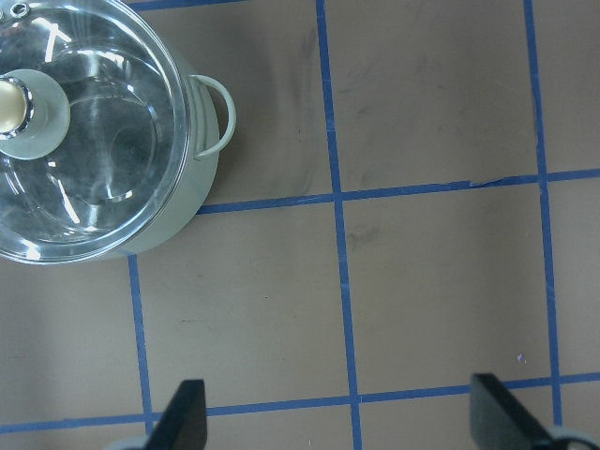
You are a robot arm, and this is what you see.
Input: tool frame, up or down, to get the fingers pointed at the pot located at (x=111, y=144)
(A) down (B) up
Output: (B) up
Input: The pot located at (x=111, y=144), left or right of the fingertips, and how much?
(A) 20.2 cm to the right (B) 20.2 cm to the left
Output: (B) 20.2 cm to the left
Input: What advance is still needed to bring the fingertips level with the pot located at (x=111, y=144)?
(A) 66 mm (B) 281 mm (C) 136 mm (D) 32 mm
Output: (B) 281 mm
